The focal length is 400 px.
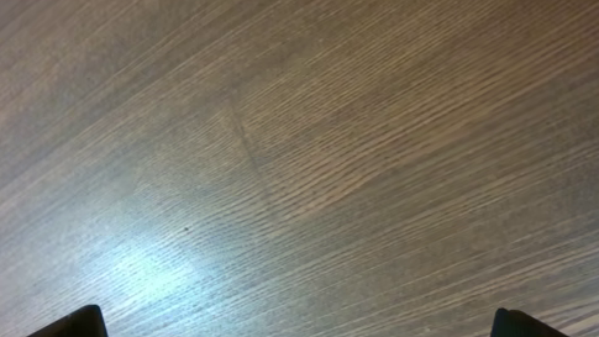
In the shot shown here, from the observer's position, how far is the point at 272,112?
10.85 inches

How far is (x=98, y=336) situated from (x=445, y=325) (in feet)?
0.653

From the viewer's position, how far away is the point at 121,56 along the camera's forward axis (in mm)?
322

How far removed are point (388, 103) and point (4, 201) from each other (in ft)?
1.112

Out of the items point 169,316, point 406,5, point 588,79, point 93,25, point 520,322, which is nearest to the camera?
point 520,322

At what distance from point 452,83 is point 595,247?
11.9 cm

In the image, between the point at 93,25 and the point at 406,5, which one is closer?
the point at 406,5

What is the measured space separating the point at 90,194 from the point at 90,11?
0.151 m

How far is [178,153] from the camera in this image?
298 millimetres

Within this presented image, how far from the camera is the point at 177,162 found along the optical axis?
29.8 centimetres

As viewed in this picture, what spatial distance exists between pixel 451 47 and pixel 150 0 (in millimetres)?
229

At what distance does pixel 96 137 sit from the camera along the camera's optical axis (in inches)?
12.76

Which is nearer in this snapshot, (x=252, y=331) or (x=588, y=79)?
(x=588, y=79)

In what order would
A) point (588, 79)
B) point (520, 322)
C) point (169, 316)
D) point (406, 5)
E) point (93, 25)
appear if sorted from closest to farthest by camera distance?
point (520, 322) < point (588, 79) < point (406, 5) < point (169, 316) < point (93, 25)

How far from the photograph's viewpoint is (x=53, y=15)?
0.349 m

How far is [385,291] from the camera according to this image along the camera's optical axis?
242 millimetres

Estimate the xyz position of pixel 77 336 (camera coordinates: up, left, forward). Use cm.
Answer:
(-3.5, 4.6, 8.2)

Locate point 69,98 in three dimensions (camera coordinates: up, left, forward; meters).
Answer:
(0.058, 0.191, 0.337)

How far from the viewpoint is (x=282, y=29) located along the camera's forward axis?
27.8cm

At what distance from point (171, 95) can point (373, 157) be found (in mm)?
159

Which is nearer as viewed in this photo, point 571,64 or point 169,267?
point 571,64

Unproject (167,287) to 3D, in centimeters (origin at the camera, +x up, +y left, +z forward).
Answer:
(-8.7, 9.7, 29.3)

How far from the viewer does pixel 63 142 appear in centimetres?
33.6
